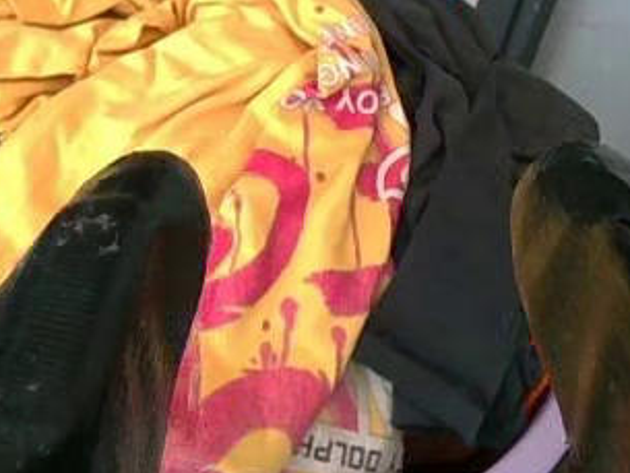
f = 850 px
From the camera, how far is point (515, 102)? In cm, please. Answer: Close to 40 cm.
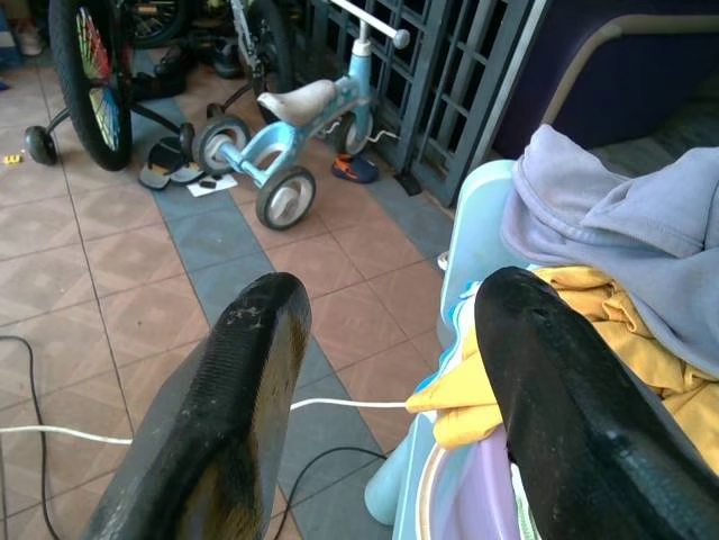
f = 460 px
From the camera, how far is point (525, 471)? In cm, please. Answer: Close to 8 cm.
